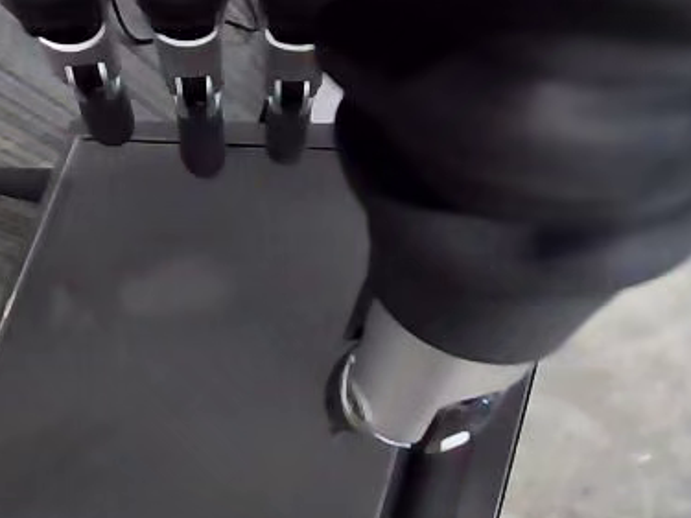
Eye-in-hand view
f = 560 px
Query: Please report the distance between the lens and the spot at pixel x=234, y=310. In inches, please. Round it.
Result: 12 inches.
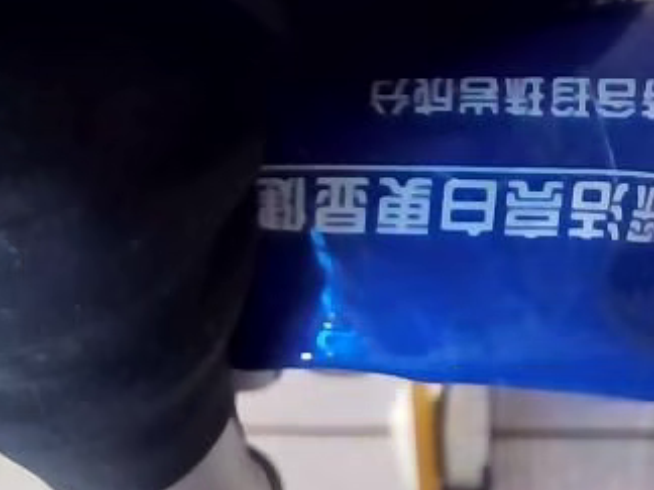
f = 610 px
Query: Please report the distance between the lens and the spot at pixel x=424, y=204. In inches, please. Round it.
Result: 3 inches.
